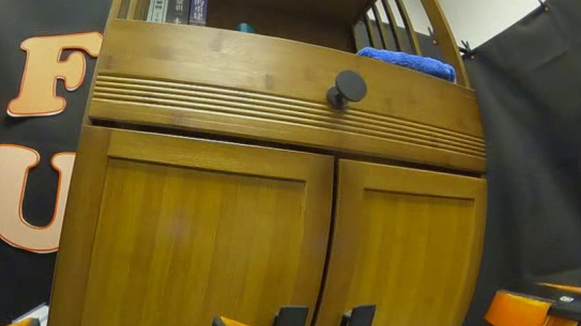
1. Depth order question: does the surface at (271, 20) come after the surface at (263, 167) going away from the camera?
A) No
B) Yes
B
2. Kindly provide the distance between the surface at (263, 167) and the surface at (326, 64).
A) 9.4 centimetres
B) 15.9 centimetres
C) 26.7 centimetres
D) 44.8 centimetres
B
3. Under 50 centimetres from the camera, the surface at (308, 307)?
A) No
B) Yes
B
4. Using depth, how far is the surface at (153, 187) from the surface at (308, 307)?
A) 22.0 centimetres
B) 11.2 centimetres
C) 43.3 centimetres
A
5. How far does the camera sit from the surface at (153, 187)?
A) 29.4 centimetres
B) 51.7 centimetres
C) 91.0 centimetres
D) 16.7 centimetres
A
